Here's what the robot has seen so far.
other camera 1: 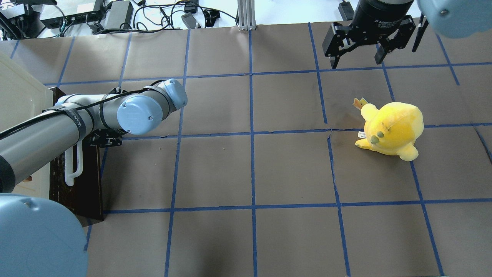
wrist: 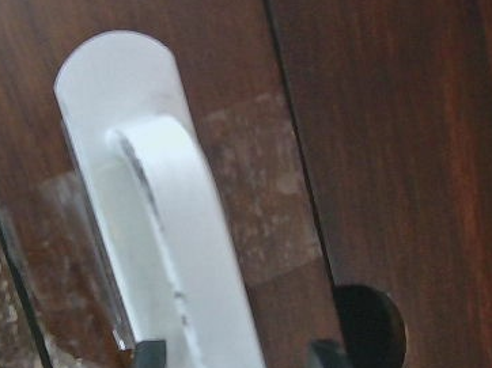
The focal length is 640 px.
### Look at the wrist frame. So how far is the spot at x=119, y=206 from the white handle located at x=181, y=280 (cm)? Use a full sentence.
The straight-line distance between the spot at x=119, y=206 and the white handle located at x=181, y=280 is 3.2 cm.

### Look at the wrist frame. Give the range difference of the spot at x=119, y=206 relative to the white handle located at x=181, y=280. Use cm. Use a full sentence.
Behind the white handle located at x=181, y=280, at a greater camera distance, sits the spot at x=119, y=206, by 2.3 cm.

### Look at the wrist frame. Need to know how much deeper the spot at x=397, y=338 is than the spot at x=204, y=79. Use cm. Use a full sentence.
Along the optical axis, the spot at x=397, y=338 is offset behind the spot at x=204, y=79 by 2.9 cm.

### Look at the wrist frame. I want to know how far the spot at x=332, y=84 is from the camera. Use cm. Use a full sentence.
From where the picture was taken, the spot at x=332, y=84 is about 17.6 cm away.

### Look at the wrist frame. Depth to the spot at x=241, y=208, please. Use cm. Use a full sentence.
The camera sees the spot at x=241, y=208 at a depth of 16.9 cm.

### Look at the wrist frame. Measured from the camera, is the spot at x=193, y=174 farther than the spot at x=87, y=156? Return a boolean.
False

